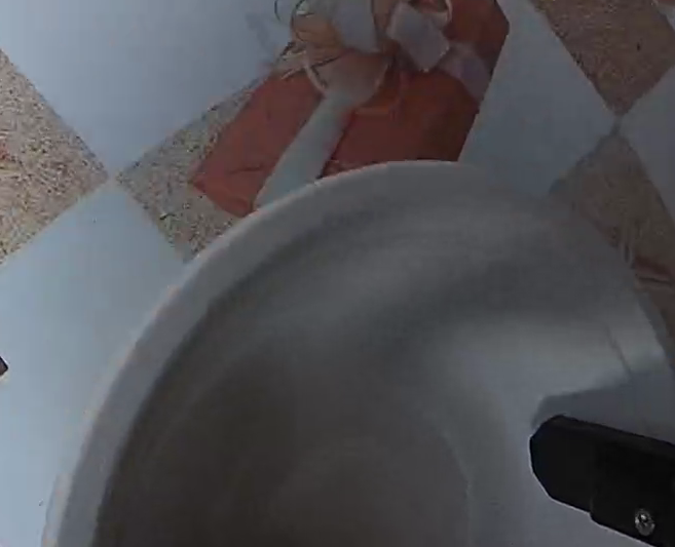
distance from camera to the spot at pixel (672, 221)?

7.1in

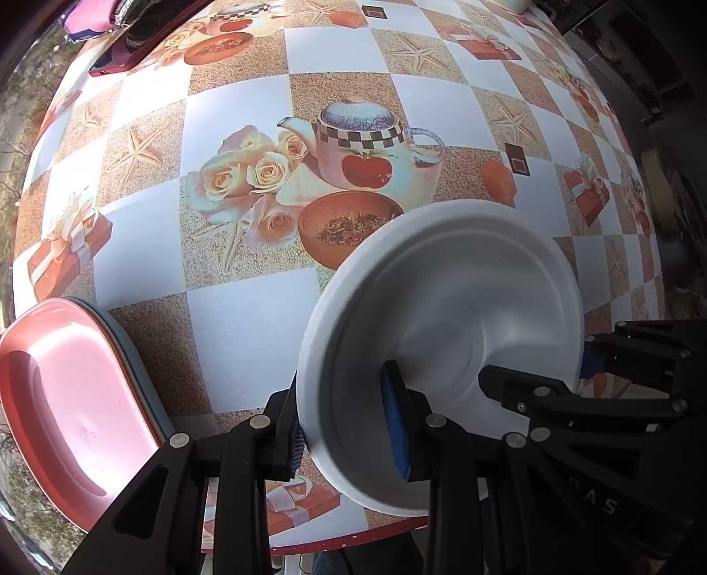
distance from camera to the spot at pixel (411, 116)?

5.9in

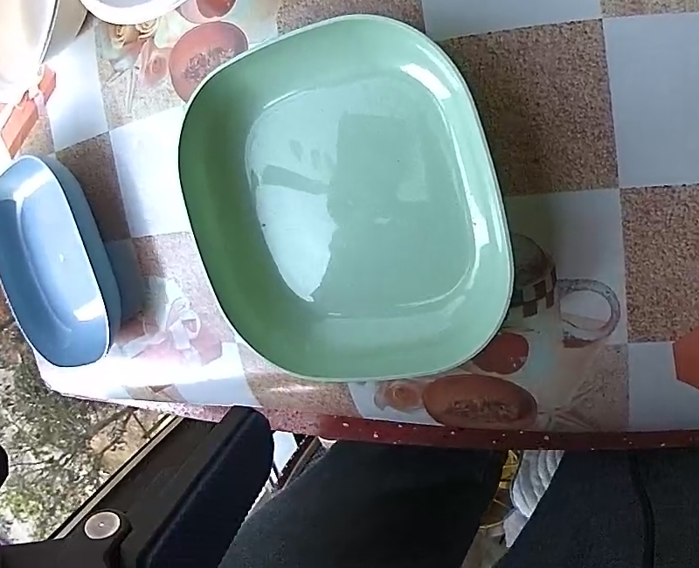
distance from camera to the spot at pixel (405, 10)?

6.4in

